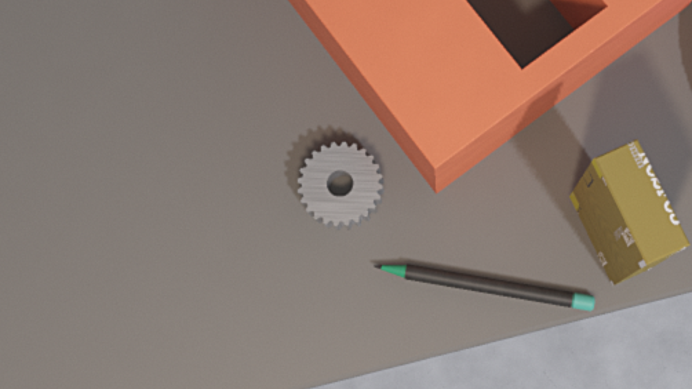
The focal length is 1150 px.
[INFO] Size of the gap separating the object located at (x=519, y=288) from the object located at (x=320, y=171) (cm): 2.1 centimetres
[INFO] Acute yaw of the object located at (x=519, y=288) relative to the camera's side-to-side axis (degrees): 11°
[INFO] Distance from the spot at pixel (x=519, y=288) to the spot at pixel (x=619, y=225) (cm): 9.0 centimetres
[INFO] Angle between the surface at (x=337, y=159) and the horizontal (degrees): 0°
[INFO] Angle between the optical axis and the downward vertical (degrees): 11°
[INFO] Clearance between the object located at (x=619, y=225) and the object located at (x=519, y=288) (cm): 1.1 centimetres
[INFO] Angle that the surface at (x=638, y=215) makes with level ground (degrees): 0°
